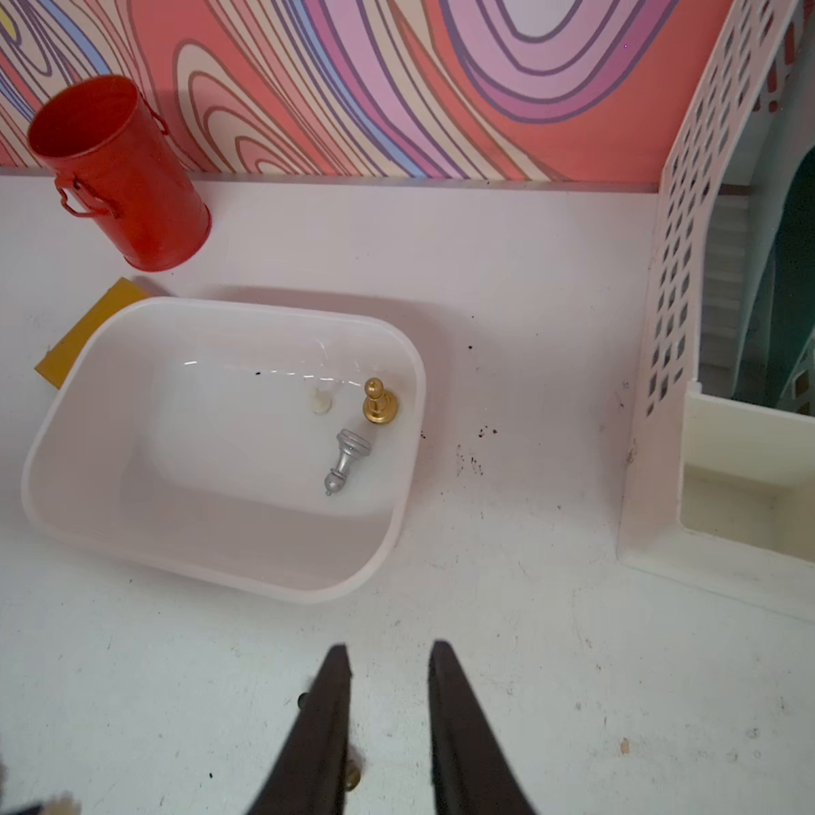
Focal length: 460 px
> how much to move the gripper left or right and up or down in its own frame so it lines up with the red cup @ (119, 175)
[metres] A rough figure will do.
0.22 metres left; 0.08 metres up.
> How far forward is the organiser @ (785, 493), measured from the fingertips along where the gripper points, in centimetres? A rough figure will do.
16 centimetres.
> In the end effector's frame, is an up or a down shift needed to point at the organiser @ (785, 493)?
Down.
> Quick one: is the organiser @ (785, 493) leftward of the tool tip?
No.
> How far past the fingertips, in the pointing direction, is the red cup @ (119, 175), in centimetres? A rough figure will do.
34 centimetres.
